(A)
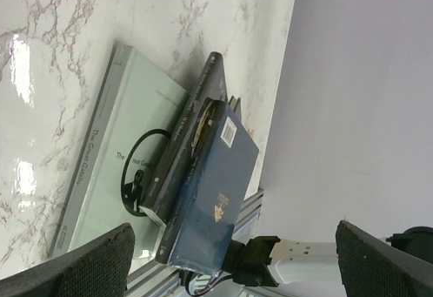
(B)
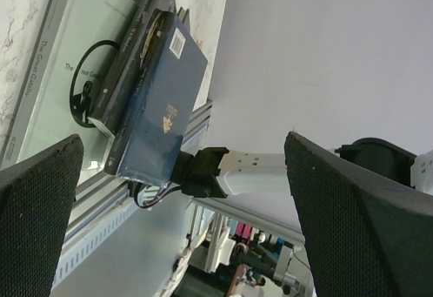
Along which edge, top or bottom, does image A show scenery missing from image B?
top
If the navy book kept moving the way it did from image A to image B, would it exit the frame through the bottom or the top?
the top
